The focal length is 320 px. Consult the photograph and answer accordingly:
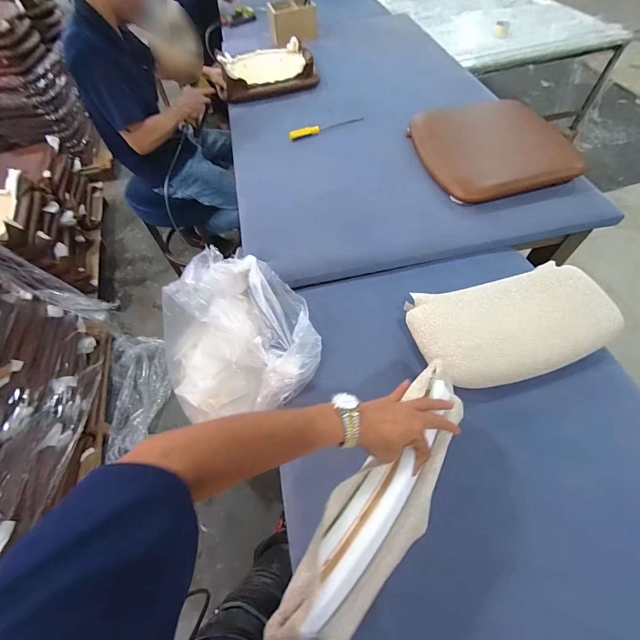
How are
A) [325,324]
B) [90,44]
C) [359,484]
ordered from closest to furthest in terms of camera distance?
[359,484]
[325,324]
[90,44]

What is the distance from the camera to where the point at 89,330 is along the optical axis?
4.827ft

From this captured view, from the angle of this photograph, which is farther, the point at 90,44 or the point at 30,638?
the point at 90,44

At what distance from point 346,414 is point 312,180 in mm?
841

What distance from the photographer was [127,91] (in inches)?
40.43

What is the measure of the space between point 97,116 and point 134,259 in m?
1.14

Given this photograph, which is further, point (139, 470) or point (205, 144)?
point (205, 144)

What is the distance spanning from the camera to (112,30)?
94.5cm

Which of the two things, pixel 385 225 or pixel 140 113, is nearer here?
pixel 385 225

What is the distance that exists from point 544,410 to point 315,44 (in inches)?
74.99

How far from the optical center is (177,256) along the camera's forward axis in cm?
196.1

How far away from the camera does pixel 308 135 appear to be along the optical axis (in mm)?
1181

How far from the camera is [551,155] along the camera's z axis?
1015 millimetres

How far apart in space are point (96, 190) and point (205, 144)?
131.3cm

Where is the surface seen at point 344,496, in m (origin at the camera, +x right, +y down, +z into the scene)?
(0.032, 0.234, 0.420)

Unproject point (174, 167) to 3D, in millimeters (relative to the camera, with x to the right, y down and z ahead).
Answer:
(-599, -628, 1313)

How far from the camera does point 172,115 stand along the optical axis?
1.18 metres

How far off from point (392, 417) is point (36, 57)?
287.3 cm

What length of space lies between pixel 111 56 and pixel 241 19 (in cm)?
144.1

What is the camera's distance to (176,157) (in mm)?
1292

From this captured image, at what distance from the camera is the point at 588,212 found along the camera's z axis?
93.9 centimetres

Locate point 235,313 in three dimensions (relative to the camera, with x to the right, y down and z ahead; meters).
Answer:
(-0.290, -0.024, 1.096)

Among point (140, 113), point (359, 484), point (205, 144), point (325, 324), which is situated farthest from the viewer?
point (205, 144)
